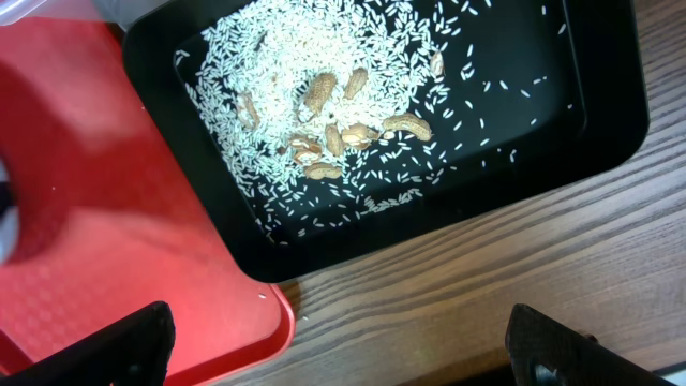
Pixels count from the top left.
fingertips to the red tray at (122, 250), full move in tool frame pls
186 millimeters to the left, 96 millimeters down and 174 millimeters forward
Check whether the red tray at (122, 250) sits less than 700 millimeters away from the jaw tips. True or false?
true
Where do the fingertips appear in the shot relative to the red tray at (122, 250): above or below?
below
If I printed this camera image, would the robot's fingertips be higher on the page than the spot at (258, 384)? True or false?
true
